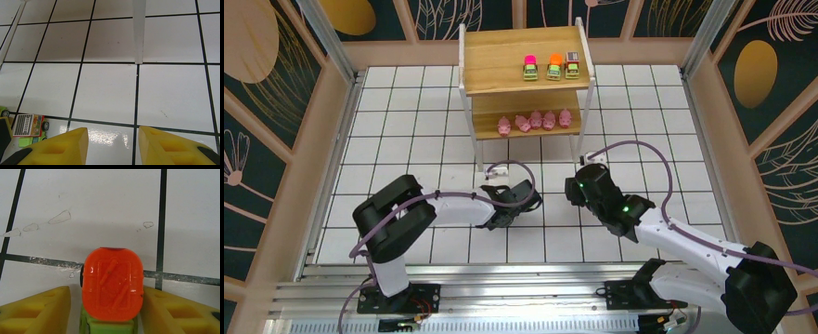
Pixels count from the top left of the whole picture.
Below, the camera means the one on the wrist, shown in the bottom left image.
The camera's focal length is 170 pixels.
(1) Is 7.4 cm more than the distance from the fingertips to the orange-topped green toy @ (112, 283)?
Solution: Yes.
